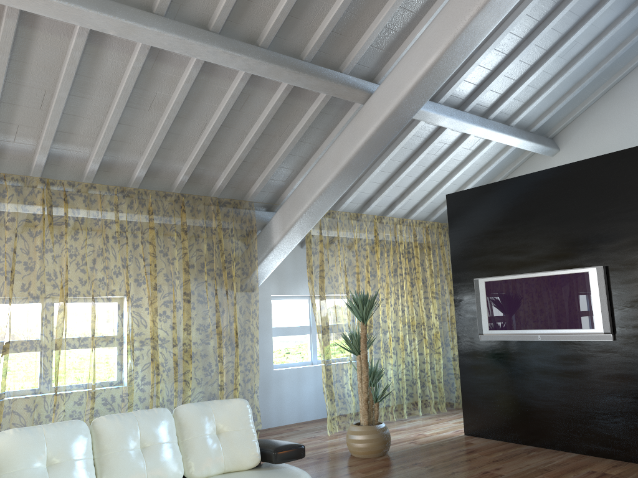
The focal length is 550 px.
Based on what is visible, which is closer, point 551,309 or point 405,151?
point 551,309

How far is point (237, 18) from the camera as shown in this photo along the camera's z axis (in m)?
4.15

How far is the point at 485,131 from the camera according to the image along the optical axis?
6.02m

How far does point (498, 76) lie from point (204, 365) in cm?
761

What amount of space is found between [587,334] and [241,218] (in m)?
7.81

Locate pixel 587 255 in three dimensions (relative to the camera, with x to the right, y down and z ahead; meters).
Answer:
(2.39, 0.15, 4.92)

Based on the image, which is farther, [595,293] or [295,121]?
[295,121]

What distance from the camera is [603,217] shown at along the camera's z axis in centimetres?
483

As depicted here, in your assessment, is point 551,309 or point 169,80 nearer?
point 169,80

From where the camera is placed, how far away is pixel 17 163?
4.65 metres

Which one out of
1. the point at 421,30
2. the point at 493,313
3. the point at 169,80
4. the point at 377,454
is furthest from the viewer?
the point at 493,313

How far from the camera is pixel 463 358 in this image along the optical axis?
19.4 feet

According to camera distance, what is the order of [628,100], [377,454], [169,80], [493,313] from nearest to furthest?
[169,80]
[377,454]
[493,313]
[628,100]

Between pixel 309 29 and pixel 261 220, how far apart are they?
236 cm

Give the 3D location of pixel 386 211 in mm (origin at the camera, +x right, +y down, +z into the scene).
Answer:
(900, -369, 7358)

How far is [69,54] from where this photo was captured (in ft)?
12.8

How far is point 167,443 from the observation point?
3130 mm

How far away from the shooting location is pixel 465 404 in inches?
230

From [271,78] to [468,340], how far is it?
3.41 metres

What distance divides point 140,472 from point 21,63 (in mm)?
2898

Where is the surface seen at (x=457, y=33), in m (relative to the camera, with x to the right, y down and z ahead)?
(1.05, -1.57, 4.21)

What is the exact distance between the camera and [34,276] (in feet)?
31.4

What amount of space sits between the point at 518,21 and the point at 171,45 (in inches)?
124
